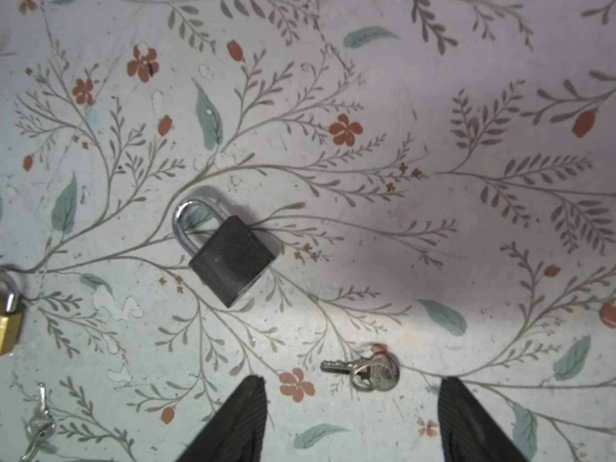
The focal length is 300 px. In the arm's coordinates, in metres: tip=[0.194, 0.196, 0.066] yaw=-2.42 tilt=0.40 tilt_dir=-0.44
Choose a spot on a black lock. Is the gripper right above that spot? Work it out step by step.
Black lock: at (228, 260)
Going straight down, the gripper lands at: (368, 320)
Gap right in the image ≈ -0.064 m
Gap up in the image ≈ 0.029 m
Image right, in the arm's axes = (cos(yaw), sin(yaw)) = (cos(-2.42), sin(-2.42)) = (-0.751, -0.661)
Image up, in the arm's axes = (-sin(yaw), cos(yaw)) = (0.661, -0.751)
Move = gap right * image right + gap up * image up = -0.064 * (-0.751, -0.661) + 0.029 * (0.661, -0.751) = (0.067, 0.021) m
Target = tip + move = (0.194, 0.196) + (0.067, 0.021) = (0.261, 0.217) m
Length of the move = sqrt(0.067^2 + 0.021^2) = 0.070 m
Lined up (within 0.02 m)? 0.070 >= 0.02, so no
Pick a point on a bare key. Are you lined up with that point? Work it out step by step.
Bare key: at (37, 421)
Going straight down, the gripper lands at: (368, 320)
Gap right in the image ≈ -0.199 m
Gap up in the image ≈ -0.069 m
Image right, in the arm's axes = (cos(yaw), sin(yaw)) = (cos(-2.42), sin(-2.42)) = (-0.751, -0.661)
Image up, in the arm's axes = (-sin(yaw), cos(yaw)) = (0.661, -0.751)
Move = gap right * image right + gap up * image up = -0.199 * (-0.751, -0.661) + (-0.069) * (0.661, -0.751) = (0.104, 0.183) m
Target = tip + move = (0.194, 0.196) + (0.104, 0.183) = (0.298, 0.379) m
Length of the move = sqrt(0.104^2 + 0.183^2) = 0.210 m
Lined up (within 0.02 m)? 0.210 >= 0.02, so no
